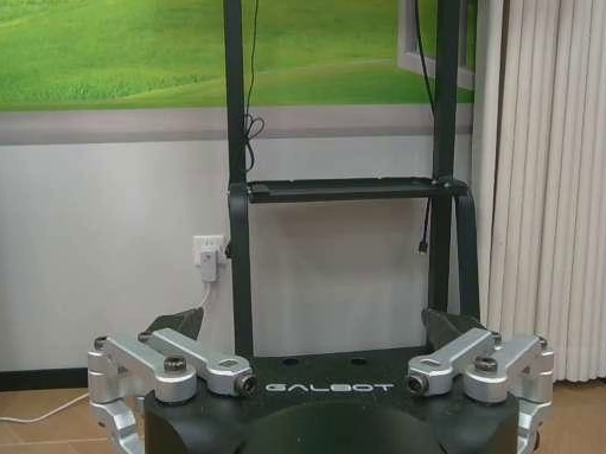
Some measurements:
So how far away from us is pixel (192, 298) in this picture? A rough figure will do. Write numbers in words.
One hundred thirty-one centimetres.
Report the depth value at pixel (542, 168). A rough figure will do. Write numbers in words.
One hundred eighteen centimetres.
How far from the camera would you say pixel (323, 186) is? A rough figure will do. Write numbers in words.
One hundred nine centimetres.
